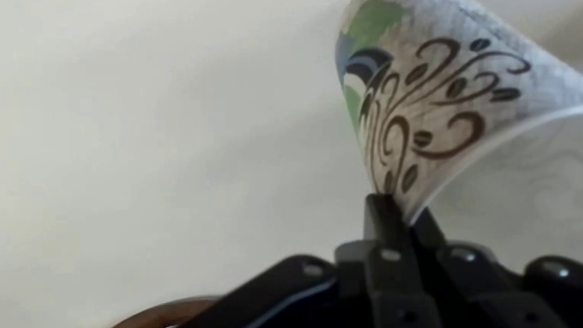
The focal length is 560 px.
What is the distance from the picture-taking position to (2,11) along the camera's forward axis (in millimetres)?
274

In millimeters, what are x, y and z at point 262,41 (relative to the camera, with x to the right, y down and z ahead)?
(-16, -70, 318)

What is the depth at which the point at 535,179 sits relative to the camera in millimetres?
194

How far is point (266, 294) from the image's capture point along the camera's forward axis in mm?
109

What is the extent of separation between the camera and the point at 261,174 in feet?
1.245

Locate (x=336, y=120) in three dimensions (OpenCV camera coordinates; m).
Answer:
(0.030, -0.029, 0.366)

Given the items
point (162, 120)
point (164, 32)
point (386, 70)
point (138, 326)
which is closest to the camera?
point (386, 70)

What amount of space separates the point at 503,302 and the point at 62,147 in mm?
289

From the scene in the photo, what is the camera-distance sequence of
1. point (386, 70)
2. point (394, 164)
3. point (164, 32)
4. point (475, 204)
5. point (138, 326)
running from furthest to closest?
1. point (138, 326)
2. point (164, 32)
3. point (475, 204)
4. point (386, 70)
5. point (394, 164)

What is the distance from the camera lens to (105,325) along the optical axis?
436mm

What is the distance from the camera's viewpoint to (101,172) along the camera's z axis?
1.138ft

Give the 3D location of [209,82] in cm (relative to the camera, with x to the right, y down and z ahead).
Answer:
(-4.8, -4.8, 32.6)

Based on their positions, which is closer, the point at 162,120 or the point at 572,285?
the point at 572,285

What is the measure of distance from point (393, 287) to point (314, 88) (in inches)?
9.76

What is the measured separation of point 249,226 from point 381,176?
25.3 centimetres

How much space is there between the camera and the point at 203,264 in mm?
420

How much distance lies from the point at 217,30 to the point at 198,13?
1.4 centimetres

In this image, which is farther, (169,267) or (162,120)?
(169,267)

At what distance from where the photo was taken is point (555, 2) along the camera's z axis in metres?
0.351

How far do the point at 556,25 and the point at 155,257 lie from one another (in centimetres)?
31.7

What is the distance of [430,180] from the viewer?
142 millimetres

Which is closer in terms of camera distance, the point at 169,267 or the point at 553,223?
the point at 553,223
